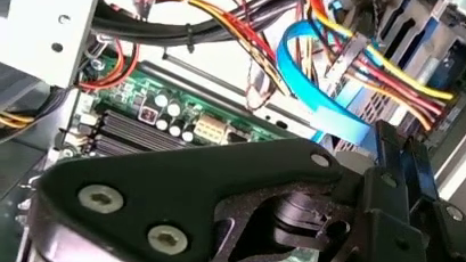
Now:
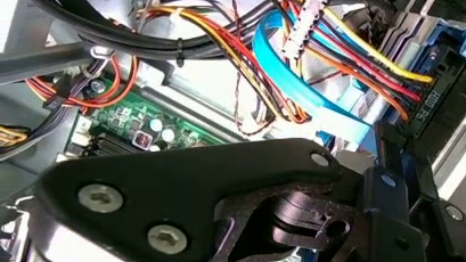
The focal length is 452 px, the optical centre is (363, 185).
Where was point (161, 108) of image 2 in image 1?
[163, 83]
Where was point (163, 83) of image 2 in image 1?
[164, 56]
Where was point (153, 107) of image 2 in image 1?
[155, 82]
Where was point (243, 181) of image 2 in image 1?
on the gripper
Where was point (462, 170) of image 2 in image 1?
out of view
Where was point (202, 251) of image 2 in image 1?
on the gripper
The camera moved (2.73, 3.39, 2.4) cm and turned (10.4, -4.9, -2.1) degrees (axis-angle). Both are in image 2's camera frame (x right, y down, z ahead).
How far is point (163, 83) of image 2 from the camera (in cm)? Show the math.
Match in image 1: (164, 56)
Lens distortion: small
With the camera's turn undone = (164, 56) rotated by (-10.4, 4.9, 2.1) degrees = (218, 138)
Shift in x = 218 - 163 = 55 px
Pixels from centre = 218 - 363 = -145 px
Depth = (focal length * move right - pixels from centre * move ahead) / shift = (452 * 2.73 - (-145) * 2.4) / 55 = (1233.96 - (-348)) / 55 = 1581.96 / 55 = 28.8 cm
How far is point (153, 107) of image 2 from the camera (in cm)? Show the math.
Match in image 1: (155, 82)
Lens distortion: small
With the camera's turn undone = (155, 82) rotated by (-10.4, 4.9, 2.1) degrees = (207, 161)
Shift in x = 207 - 153 = 54 px
Pixels from centre = 207 - 363 = -156 px
Depth = (focal length * move right - pixels from centre * move ahead) / shift = (452 * 2.73 - (-156) * 2.4) / 54 = (1233.96 - (-374.4)) / 54 = 1608.36 / 54 = 29.8 cm
